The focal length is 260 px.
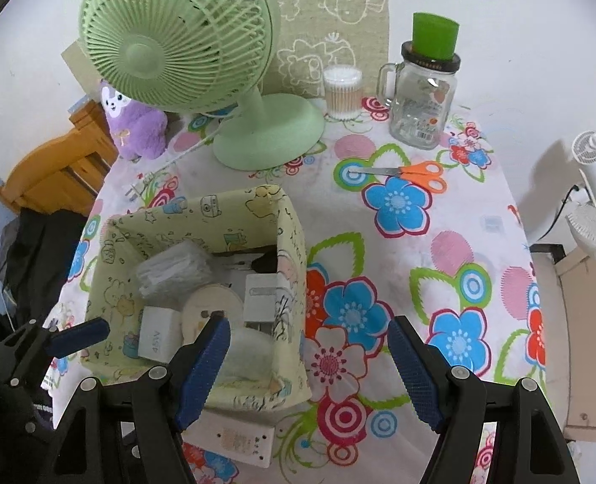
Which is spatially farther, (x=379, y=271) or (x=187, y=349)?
(x=379, y=271)

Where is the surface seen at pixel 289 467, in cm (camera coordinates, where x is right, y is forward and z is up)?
(-1.1, 17.8, -21.3)

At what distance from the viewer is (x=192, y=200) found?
206 millimetres

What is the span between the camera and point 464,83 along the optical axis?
329mm

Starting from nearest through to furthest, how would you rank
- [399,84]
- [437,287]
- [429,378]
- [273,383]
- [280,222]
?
1. [429,378]
2. [273,383]
3. [280,222]
4. [437,287]
5. [399,84]

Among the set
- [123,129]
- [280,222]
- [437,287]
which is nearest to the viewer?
[280,222]

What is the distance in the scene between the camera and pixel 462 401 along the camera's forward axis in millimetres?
54

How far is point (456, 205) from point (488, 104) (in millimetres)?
293

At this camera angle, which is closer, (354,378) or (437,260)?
(354,378)

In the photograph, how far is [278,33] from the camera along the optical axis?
6.41 inches

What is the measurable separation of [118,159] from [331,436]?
0.613 meters

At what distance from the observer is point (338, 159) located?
330 millimetres

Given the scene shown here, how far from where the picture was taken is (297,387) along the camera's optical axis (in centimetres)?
16.1

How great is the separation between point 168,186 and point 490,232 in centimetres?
45.5

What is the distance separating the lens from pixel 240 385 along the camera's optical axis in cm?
17.0

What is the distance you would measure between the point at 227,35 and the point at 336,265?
23.7cm

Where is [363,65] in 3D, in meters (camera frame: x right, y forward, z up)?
(0.103, 0.345, 0.291)

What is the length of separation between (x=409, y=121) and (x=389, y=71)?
2.88 inches

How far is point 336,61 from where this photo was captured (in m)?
0.345

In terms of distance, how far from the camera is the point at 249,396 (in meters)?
0.133

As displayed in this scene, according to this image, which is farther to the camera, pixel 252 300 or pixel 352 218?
pixel 352 218

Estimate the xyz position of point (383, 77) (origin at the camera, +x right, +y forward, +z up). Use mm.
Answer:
(111, 284, 222)

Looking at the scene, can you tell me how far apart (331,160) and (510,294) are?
27.9cm
